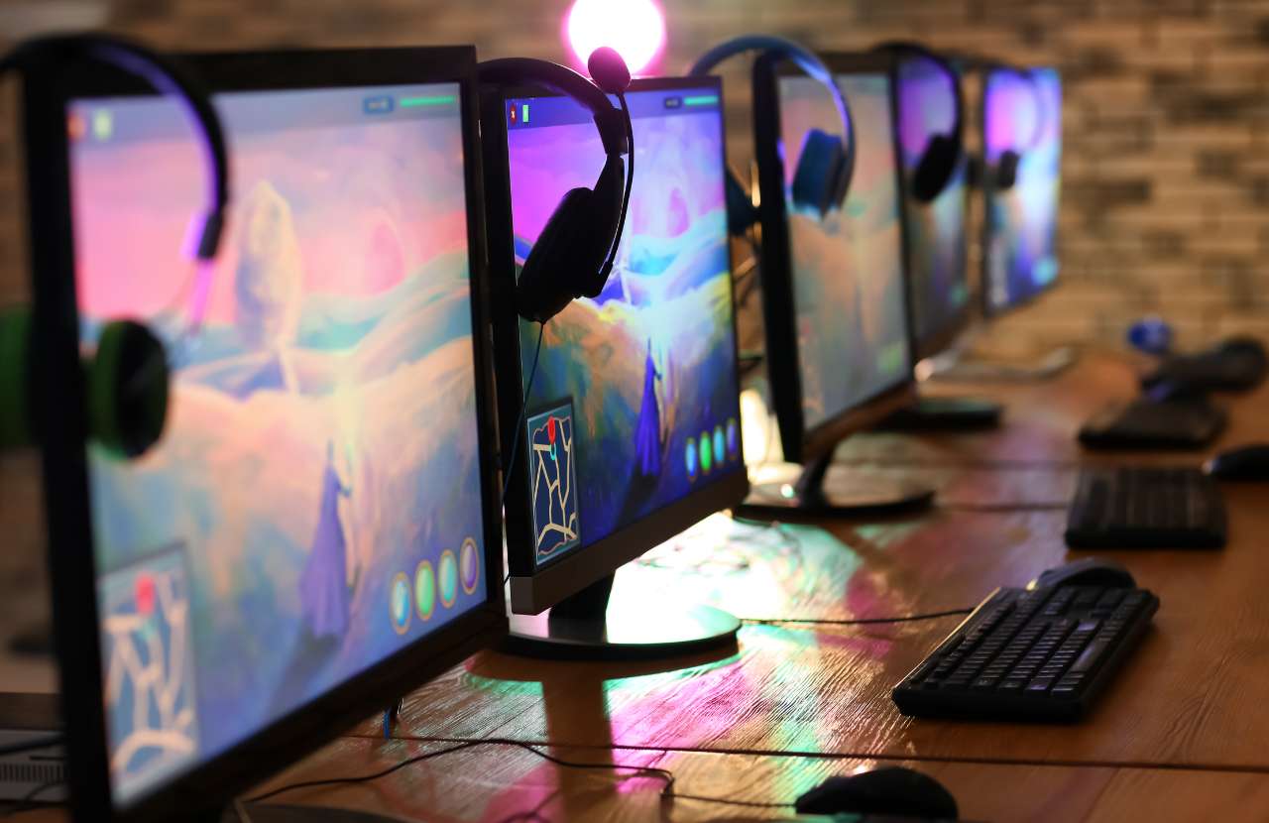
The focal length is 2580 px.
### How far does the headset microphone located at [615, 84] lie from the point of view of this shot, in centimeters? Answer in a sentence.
The range from the camera to the headset microphone located at [615, 84] is 173.1 cm.

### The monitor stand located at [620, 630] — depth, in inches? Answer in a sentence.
Relative to the camera, the monitor stand located at [620, 630] sits at a depth of 74.9 in.

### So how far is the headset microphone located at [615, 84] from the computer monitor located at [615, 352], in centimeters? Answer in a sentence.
Between the headset microphone located at [615, 84] and the computer monitor located at [615, 352], the distance is 19.3 cm.

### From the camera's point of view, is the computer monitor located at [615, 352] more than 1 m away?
Yes.

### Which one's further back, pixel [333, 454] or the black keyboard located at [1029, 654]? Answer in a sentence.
Seen from the camera, of pixel [333, 454] and the black keyboard located at [1029, 654] the further one is the black keyboard located at [1029, 654].

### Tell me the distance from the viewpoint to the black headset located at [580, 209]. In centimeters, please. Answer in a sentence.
The distance between the lens and the black headset located at [580, 209] is 169.4 cm.

